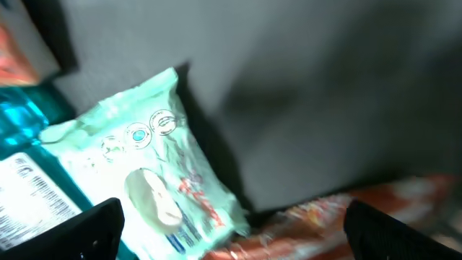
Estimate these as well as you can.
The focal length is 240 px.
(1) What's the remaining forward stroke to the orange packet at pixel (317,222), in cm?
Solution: About 4.7 cm, forward only.
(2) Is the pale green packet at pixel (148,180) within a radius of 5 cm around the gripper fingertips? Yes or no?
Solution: no
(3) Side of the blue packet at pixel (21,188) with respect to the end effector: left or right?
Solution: Left, judging by the image.
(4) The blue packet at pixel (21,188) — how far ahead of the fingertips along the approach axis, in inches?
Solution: Around 1.2 in to go.
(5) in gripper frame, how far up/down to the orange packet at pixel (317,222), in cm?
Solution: Move the gripper 5.7 cm down.
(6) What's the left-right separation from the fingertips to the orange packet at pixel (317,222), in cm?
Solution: From here, 6.0 cm to the right.
